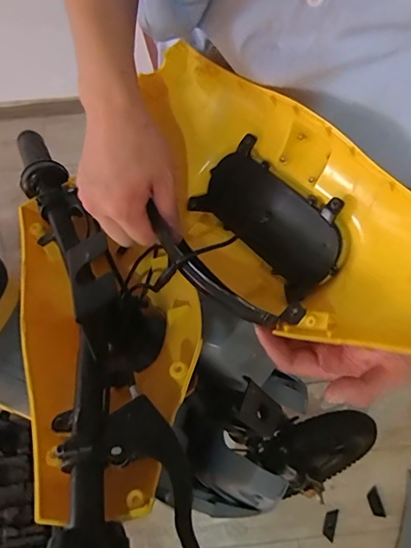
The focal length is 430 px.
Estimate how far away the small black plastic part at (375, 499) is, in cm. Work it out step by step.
Opposite edges: (372, 486), (384, 518)
True size ~ 9.5 cm
Apparent size = sqrt((384 - 372)**2 + (518 - 486)**2) = 34 px
Depth = focal length * true size / apparent size = 430 * 9.5 / 34 = 120.1 cm
